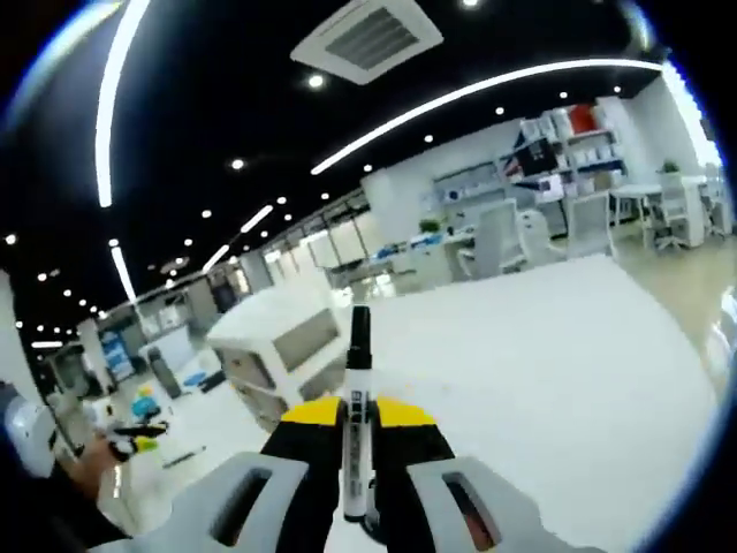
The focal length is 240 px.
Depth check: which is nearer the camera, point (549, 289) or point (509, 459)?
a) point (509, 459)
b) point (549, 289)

a

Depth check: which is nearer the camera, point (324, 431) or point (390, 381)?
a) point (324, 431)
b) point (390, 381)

a

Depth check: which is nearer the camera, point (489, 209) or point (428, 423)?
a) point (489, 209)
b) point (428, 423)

b

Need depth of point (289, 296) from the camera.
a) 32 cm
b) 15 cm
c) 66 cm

a

